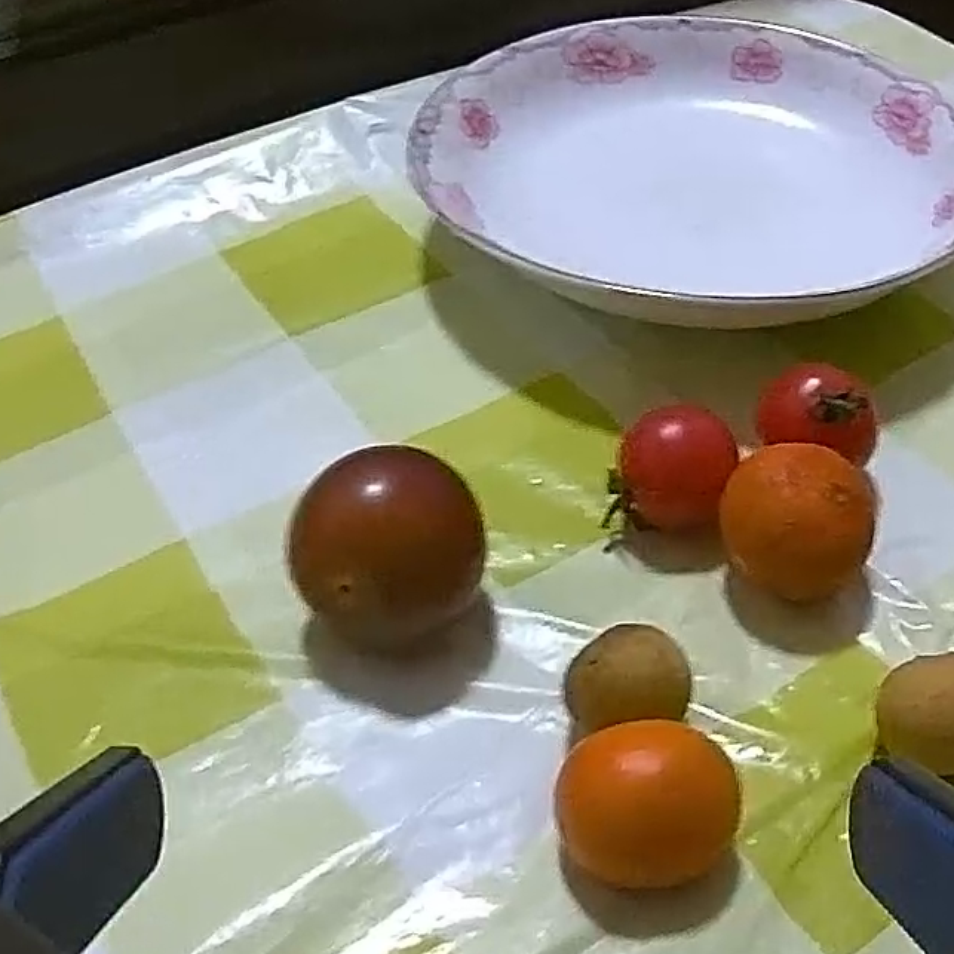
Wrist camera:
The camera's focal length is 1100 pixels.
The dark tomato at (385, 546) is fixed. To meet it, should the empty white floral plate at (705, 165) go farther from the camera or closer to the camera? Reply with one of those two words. closer
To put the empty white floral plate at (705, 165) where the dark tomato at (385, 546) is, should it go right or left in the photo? left
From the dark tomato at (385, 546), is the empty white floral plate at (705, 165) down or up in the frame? up
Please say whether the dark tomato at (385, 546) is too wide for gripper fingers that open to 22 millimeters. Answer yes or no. Yes.
